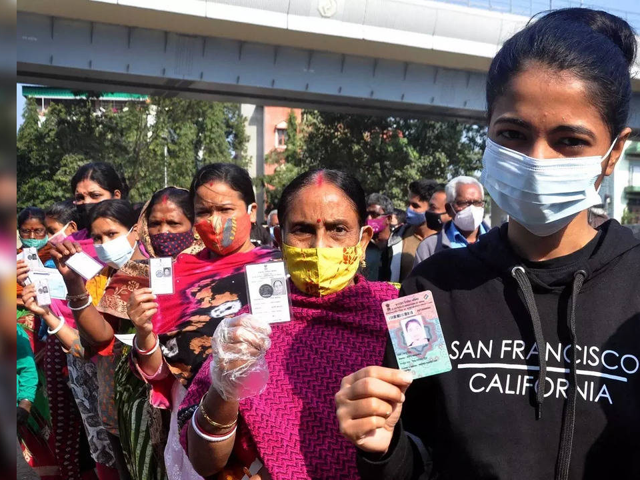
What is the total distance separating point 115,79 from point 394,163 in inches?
439

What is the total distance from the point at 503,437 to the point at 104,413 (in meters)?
3.68

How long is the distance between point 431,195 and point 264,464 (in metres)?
5.71

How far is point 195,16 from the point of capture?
18.6m

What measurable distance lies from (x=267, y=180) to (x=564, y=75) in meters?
37.8

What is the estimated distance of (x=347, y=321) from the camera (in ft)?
9.01

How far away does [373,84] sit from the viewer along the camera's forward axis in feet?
76.1

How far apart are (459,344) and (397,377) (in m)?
0.18

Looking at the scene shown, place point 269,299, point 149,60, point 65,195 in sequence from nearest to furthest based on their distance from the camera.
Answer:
point 269,299, point 149,60, point 65,195

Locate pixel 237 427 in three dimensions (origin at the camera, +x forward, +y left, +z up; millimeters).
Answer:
(2600, 276, -627)

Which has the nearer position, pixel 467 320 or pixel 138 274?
pixel 467 320

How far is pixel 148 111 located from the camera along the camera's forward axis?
2847 centimetres

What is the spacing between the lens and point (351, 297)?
9.17 feet

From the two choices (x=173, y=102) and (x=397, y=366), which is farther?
(x=173, y=102)

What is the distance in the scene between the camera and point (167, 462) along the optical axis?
3.46 meters

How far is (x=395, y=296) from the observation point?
112 inches

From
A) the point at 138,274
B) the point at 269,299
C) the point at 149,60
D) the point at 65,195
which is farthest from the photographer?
the point at 65,195

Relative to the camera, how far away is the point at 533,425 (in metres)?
1.58

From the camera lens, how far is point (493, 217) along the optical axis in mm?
16953

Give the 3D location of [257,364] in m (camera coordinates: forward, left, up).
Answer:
(2.29, 0.19, -0.37)

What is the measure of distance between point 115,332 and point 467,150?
2585 cm

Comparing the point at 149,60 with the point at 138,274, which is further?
the point at 149,60

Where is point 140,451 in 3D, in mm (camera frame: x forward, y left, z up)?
(4162, 960, -1132)
